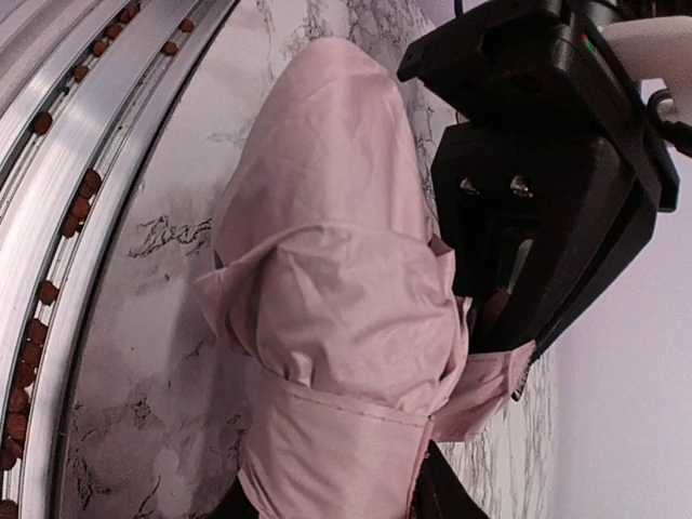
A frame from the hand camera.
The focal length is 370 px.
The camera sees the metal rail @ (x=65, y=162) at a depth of 10.1 centimetres.
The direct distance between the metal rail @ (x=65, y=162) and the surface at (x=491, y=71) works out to 13.5 centimetres.
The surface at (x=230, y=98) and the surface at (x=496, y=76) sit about 12.1 centimetres from each other.
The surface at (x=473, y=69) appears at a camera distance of 9.0 centimetres.
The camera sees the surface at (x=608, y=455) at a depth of 47.9 centimetres.
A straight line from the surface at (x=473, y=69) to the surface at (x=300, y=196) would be 6.5 centimetres long.
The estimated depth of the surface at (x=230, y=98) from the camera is 15.8 centimetres.
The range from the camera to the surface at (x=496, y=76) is 8.1 centimetres.
